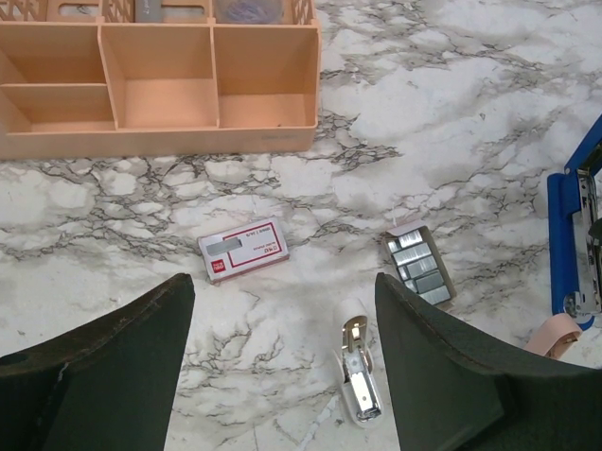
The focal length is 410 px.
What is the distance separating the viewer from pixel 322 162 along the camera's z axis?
0.384 m

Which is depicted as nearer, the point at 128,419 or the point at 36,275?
the point at 128,419

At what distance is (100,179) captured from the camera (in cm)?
35.4

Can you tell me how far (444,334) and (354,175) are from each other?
304mm

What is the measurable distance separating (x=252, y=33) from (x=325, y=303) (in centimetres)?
22.3

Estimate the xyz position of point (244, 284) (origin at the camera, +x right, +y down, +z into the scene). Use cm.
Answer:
(-4.7, 4.9, 34.2)

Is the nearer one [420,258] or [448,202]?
[420,258]

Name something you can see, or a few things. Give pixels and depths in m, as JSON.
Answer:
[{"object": "small white stapler", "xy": [359, 378], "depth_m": 0.309}, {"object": "orange desk organizer", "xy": [125, 141], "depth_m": 0.338}]

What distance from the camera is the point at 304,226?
36.3cm

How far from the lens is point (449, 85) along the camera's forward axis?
1.402 feet

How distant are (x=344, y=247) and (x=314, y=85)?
0.456ft

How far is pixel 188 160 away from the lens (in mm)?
369

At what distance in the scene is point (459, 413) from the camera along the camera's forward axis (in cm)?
7.0

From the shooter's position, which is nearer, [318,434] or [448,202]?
[318,434]

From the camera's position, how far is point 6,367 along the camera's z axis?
6.7 centimetres

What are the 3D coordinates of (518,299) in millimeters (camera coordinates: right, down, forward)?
(196, 67, 366)

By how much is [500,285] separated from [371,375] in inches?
5.81

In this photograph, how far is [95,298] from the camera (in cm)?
32.5
